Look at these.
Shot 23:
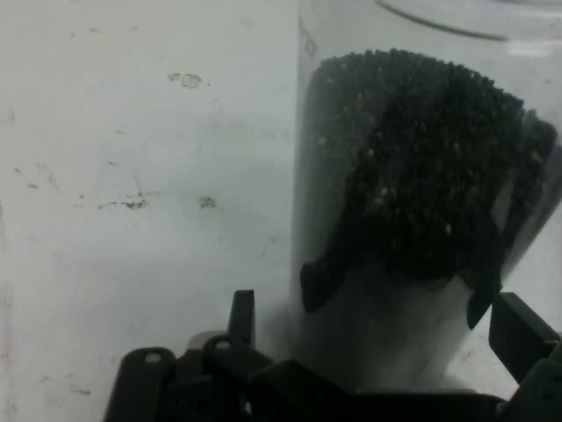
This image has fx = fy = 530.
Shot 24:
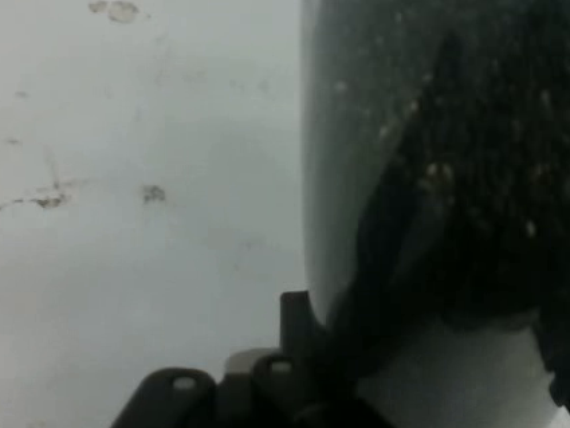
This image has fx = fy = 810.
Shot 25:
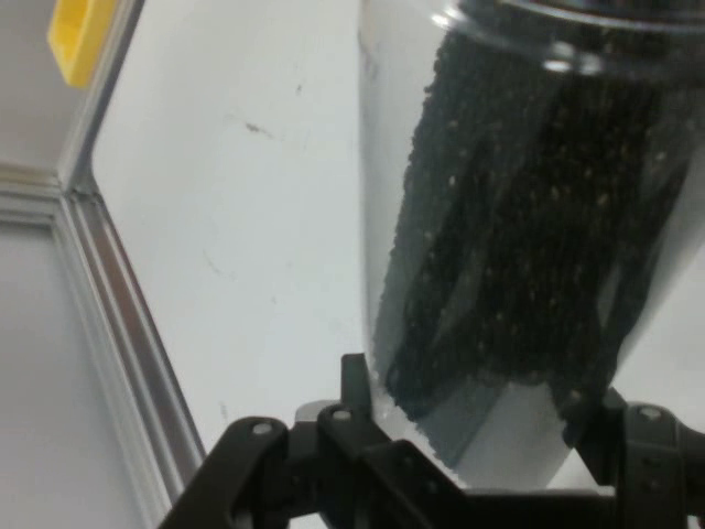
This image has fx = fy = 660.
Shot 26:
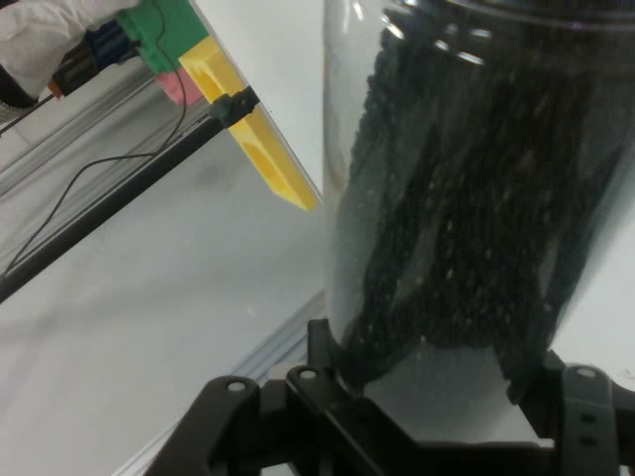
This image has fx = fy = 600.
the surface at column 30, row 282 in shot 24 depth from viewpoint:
0.264 m
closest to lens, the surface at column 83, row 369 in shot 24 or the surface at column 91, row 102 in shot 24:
the surface at column 83, row 369 in shot 24
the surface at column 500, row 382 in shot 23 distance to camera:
0.208 m
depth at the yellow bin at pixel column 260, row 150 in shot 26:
0.949 m
